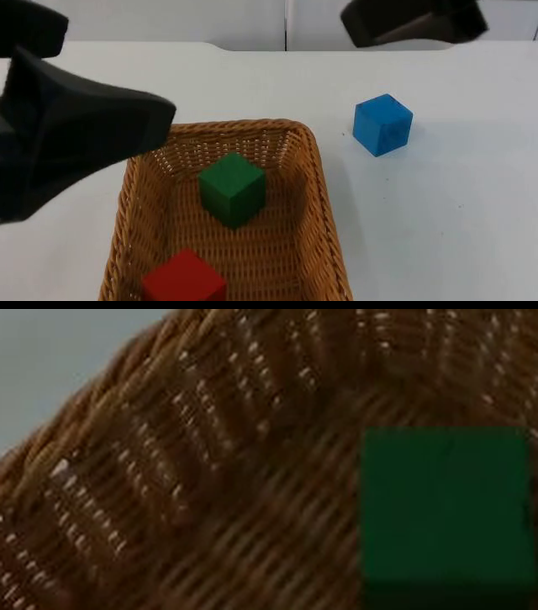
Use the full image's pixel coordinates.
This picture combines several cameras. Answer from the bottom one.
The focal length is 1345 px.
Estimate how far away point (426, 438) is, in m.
0.39
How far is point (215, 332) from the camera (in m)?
0.42
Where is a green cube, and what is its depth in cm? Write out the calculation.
Pixel: (445, 524)
Edges: (359, 533), (534, 533)
Size in pixels = 534 - 359 = 175 px
Physical size ≈ 4.9 cm
Distance = focal length * physical size / size in pixels = 1345 * 4.9 / 175 = 37.7 cm
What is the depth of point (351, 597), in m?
0.43
